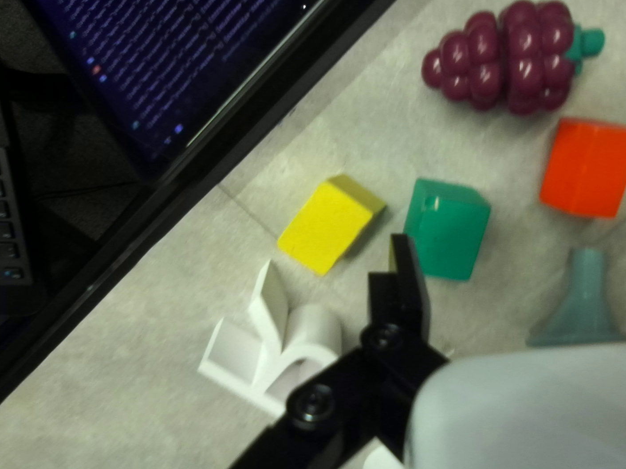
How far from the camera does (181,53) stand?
227mm

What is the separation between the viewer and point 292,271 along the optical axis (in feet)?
0.889

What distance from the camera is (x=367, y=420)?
0.334 ft

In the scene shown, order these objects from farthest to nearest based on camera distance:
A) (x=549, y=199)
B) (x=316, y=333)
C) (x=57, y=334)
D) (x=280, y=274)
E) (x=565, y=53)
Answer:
(x=57, y=334)
(x=280, y=274)
(x=316, y=333)
(x=549, y=199)
(x=565, y=53)

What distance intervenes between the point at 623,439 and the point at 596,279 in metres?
0.210

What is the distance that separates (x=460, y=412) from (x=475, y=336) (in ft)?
0.750

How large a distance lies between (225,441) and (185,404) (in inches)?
1.51

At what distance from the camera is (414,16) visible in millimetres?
220

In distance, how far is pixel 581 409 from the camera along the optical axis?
6.7 cm

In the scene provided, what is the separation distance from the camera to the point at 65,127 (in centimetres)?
109.2

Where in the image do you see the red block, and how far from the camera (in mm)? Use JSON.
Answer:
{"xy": [588, 168], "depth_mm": 207}

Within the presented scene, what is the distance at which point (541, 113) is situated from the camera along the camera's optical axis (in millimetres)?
232

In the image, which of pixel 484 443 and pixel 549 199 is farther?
pixel 549 199

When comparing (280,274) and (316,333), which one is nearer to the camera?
(316,333)

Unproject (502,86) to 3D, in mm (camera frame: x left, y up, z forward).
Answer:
(-81, 63, 196)

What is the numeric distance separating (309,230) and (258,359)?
92 millimetres

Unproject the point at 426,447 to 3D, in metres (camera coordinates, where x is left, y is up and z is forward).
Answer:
(-0.017, -0.031, 0.068)

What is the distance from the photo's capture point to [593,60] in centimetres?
22.2
